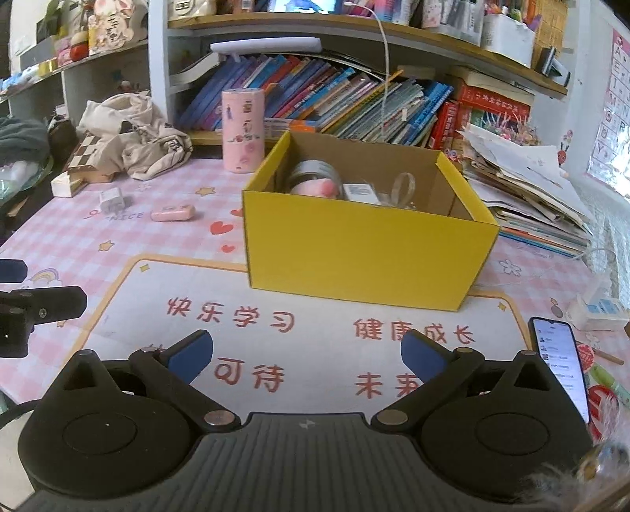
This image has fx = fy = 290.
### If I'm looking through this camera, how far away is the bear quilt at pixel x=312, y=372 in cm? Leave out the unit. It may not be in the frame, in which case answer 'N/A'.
N/A

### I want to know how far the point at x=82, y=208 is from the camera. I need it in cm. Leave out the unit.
44.0

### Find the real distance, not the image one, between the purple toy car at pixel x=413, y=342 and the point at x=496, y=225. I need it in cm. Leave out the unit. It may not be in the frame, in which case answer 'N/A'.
N/A

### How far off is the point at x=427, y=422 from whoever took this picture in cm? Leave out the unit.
5.2

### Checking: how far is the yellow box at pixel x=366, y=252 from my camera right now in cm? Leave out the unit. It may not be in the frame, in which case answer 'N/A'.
26.9

